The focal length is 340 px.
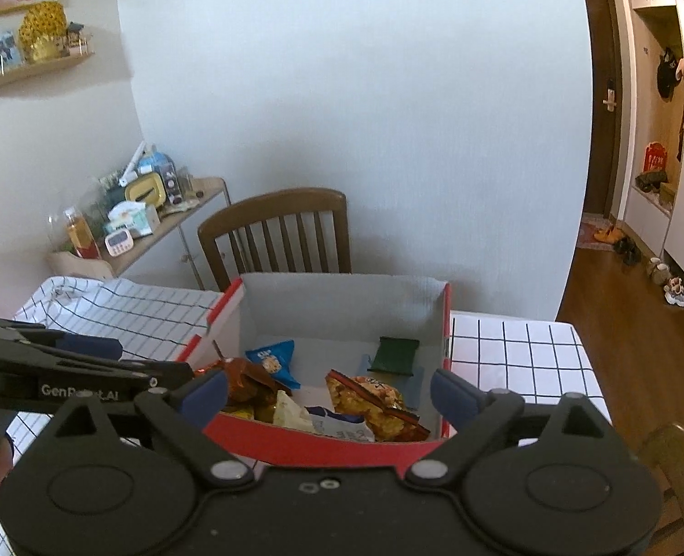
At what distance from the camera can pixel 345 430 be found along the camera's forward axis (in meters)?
0.29

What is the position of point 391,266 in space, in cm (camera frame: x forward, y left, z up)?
(127.2, -18.7, 4.4)

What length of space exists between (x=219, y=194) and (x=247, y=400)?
3.290ft

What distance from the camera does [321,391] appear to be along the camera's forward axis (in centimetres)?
41.1

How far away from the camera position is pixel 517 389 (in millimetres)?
370

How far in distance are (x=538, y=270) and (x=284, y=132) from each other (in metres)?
1.04

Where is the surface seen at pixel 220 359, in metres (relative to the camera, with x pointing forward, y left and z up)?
(0.409, 0.156, -0.105)

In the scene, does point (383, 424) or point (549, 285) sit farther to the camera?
point (549, 285)

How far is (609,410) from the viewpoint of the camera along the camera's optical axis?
3.390 ft

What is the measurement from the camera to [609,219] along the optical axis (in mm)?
2198

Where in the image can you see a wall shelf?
(33, 71)

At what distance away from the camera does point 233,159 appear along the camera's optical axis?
115.5 cm

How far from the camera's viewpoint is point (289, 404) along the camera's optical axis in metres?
0.34

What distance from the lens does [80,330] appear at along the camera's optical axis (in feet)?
1.91

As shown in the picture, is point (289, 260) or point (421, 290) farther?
point (289, 260)

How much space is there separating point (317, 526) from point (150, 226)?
1.04 metres

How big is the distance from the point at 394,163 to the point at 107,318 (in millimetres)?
926

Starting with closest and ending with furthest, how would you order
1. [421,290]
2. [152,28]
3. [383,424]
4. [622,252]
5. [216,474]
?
[216,474] → [383,424] → [421,290] → [152,28] → [622,252]
